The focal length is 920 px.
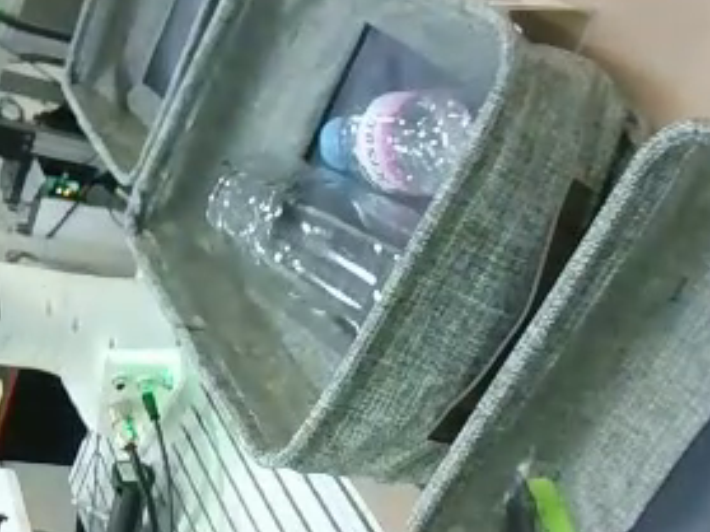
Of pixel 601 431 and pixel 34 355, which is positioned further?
pixel 34 355

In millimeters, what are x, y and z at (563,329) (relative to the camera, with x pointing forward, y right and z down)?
(329, 76, 23)

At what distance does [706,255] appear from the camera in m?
0.35

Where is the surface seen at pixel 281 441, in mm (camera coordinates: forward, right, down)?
(426, -34, 82)

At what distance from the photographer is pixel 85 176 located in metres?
2.41

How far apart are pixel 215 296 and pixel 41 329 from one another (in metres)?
0.46

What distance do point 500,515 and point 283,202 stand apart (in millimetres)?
298

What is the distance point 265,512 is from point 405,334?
1.720ft

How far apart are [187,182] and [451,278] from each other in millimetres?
297

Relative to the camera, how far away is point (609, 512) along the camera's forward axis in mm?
376

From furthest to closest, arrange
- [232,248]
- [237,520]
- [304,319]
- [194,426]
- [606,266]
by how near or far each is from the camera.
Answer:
[194,426] > [237,520] > [232,248] > [304,319] > [606,266]

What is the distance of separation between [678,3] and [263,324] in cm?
29.9

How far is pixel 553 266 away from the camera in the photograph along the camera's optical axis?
1.264ft

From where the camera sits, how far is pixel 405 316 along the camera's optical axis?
0.37 metres

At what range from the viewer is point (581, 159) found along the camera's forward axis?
0.38 meters

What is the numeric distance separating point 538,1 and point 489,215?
13.7cm

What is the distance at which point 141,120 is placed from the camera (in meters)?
0.86

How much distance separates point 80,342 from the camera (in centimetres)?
96.7

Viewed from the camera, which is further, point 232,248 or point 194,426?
point 194,426

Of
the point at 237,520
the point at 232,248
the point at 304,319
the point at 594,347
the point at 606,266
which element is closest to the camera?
the point at 606,266

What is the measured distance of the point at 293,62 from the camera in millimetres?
612

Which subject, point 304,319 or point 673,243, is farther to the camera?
point 304,319

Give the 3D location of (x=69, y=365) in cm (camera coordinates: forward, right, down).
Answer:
(97.8, -31.2, 11.0)
